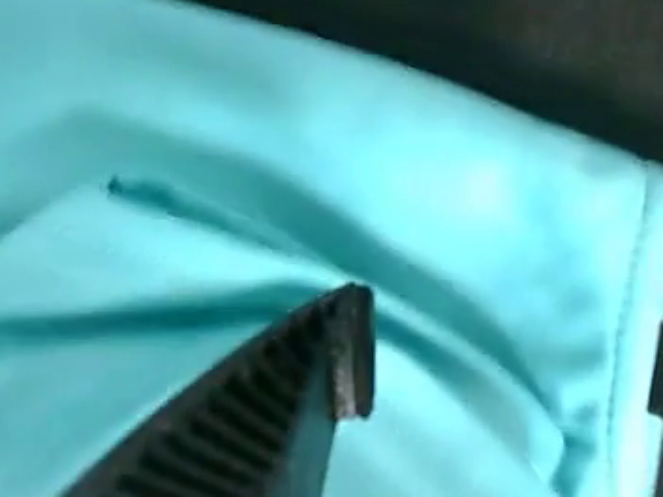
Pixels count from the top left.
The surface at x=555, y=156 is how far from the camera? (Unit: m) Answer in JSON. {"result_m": 0.18}
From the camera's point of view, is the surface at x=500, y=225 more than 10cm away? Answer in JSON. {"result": true}
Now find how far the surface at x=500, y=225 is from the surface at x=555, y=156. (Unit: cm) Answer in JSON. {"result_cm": 2}
